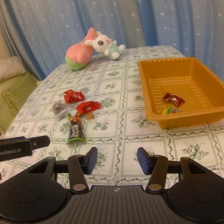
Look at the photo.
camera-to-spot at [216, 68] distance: 63.4 centimetres
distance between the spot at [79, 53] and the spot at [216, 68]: 86.6 centimetres
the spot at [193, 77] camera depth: 35.8 centimetres
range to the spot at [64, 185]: 21.0 centimetres
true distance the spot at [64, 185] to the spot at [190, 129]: 28.0 centimetres
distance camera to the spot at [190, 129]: 23.3 centimetres
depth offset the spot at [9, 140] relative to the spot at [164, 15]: -45.6 centimetres
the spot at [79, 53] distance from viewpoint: 55.4 centimetres
